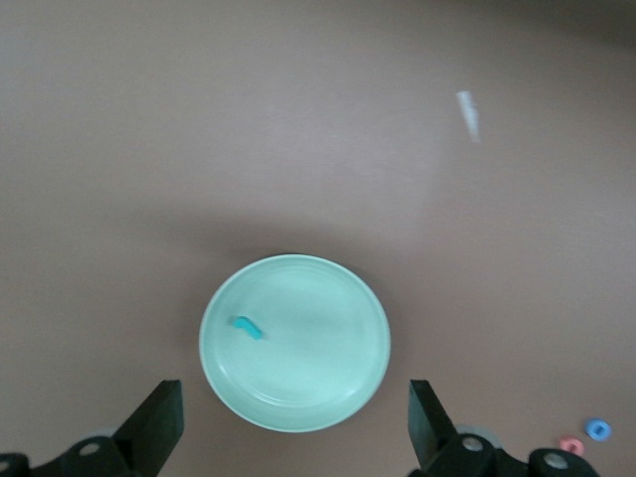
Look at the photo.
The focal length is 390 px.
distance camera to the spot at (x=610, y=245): 16.7 inches
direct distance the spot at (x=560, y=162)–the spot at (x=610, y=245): 4.4 inches
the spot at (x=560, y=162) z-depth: 16.1 inches
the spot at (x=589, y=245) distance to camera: 16.7 inches
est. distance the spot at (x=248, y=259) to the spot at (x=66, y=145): 8.5 inches
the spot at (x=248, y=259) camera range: 16.2 inches
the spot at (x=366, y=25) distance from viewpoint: 14.9 inches
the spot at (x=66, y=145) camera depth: 15.2 inches
